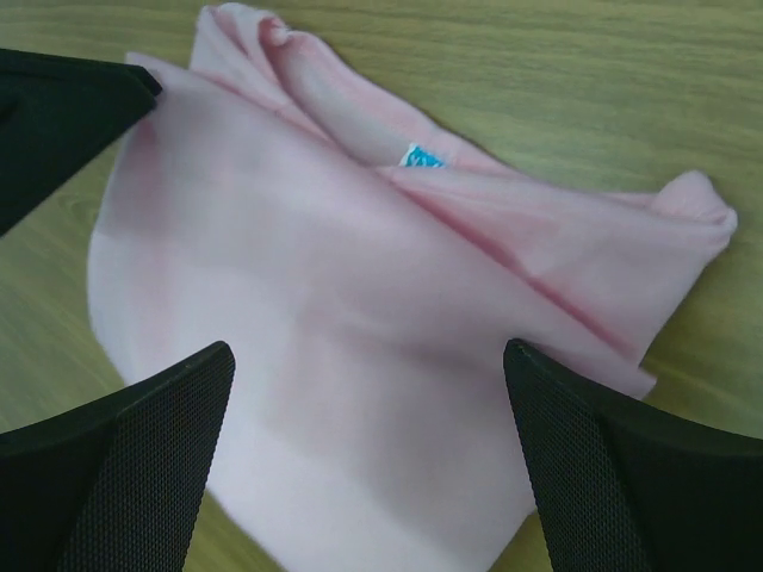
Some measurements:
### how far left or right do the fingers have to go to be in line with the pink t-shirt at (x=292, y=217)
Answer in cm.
Left: 3.0 centimeters

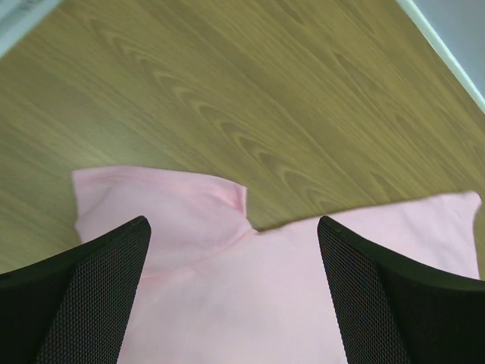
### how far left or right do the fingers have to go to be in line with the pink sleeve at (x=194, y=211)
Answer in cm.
Left: 4.1 centimeters

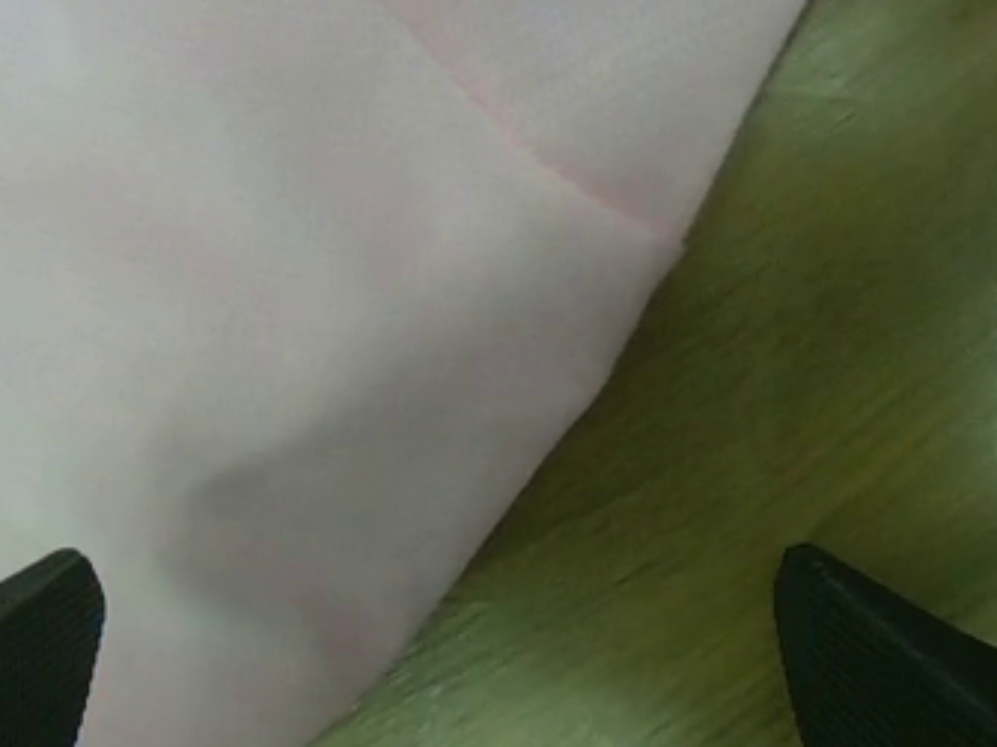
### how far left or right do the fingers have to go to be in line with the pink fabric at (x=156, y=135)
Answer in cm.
Left: 3.8 centimeters

